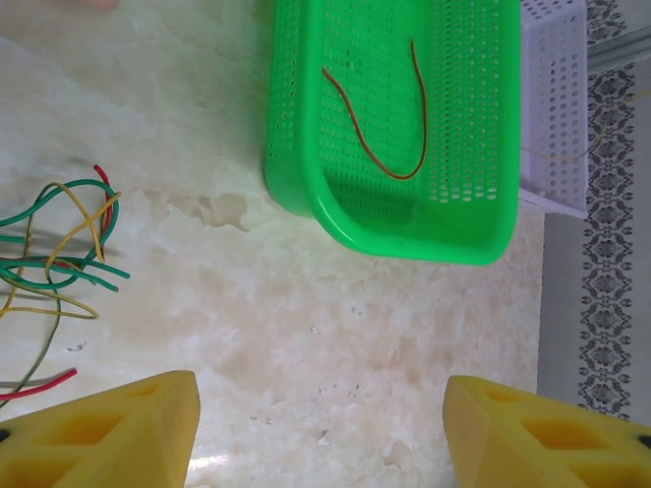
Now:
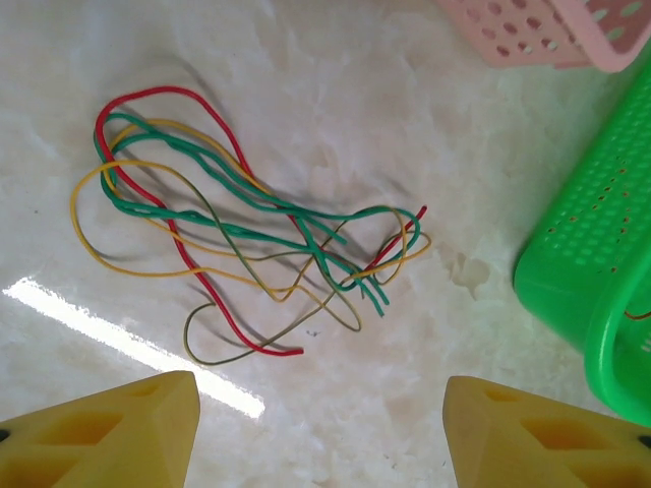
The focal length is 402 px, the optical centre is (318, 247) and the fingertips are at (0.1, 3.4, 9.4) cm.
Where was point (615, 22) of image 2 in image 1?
out of view
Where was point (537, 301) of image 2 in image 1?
[302, 203]
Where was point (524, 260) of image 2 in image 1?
[267, 173]
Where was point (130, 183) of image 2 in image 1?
out of view
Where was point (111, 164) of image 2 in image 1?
out of view
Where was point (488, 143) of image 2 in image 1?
[160, 84]
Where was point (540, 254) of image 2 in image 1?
[272, 160]
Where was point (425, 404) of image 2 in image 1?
[261, 348]
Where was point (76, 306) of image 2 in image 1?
out of view
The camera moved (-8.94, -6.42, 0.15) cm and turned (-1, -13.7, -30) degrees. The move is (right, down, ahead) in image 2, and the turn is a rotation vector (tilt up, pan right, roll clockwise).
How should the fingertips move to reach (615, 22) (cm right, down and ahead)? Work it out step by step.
In image 1: out of view, so can't triangulate
Depth: about 19.7 cm
Right of the camera: about 14.8 cm
Down from the camera: about -11.2 cm
Offset = (right, down, depth) - fingertips = (14.8, -11.2, 19.7) - (0.1, 3.4, 9.4) = (14.7, -14.6, 10.3) cm
Would the fingertips close on that exact spot? no
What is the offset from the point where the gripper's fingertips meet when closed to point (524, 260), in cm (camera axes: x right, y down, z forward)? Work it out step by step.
In image 1: (267, 173)
Lens distortion: small
Corrected for the turn = (267, 173) rotated by (1, 13.7, 30) degrees = (406, 174)
Parallax in x = 406 - 524 = -118 px
Pixels from centre = 406 - 318 = 88 px
Depth = (focal length * move right - pixels from centre * move ahead) / parallax = (402 * (-8.94) - 88 * 0.15) / (-118) = (-3593.88 - 13.2) / (-118) = -3607.08 / (-118) = 30.6 cm
Right of the camera: about 15.9 cm
Down from the camera: about 1.0 cm
Offset = (right, down, depth) - fingertips = (15.9, 1.0, 30.6) - (0.1, 3.4, 9.4) = (15.8, -2.4, 21.2) cm
Would the fingertips close on that exact spot? no
